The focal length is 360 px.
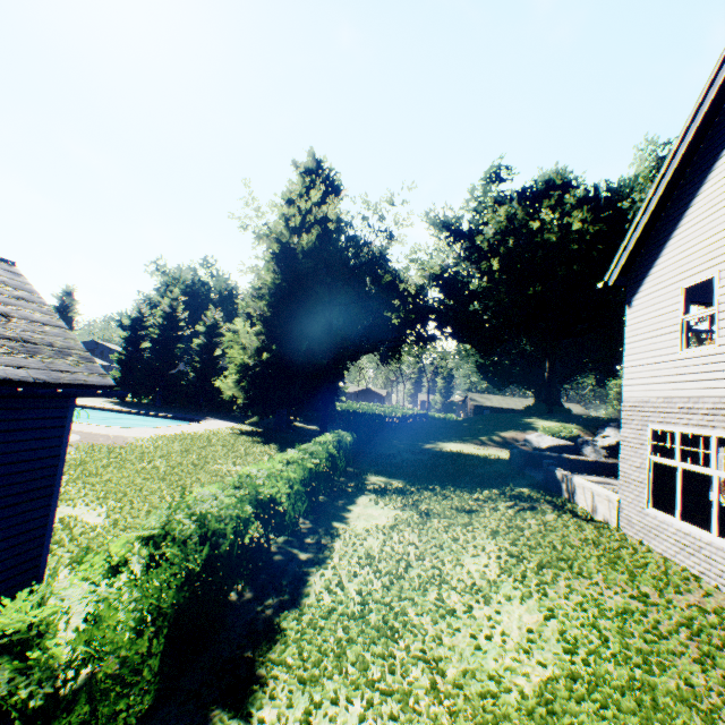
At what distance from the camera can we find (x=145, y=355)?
45.6 meters

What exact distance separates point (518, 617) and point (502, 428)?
30446mm

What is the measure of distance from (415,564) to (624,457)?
6.50 m

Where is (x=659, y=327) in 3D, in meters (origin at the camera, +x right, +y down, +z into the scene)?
(7.24, -0.84, 8.83)

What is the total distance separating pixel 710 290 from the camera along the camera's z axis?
9.94 m

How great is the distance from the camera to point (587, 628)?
5.21m

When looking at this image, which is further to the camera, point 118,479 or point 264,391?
point 264,391

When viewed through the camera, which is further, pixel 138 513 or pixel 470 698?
pixel 138 513

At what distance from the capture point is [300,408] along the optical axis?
29.3 meters

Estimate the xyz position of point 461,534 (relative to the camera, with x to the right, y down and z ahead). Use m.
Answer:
(2.57, 4.46, 9.41)

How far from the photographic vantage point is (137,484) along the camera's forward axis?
1213 cm

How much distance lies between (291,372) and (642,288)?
22.9 m

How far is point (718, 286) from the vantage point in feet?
23.7

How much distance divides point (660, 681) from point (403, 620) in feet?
10.5

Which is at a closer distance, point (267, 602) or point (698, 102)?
point (267, 602)

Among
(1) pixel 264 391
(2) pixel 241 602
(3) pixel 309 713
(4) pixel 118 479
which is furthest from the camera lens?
(1) pixel 264 391

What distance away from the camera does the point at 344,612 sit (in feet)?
19.1

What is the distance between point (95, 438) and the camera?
1914 centimetres

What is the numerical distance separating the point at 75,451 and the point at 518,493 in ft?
60.0

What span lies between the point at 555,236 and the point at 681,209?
29.7 meters

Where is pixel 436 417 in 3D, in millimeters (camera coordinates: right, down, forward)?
(12774, 9458, 62406)

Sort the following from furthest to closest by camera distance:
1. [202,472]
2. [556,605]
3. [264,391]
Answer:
[264,391], [202,472], [556,605]

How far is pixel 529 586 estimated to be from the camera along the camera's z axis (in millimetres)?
6363
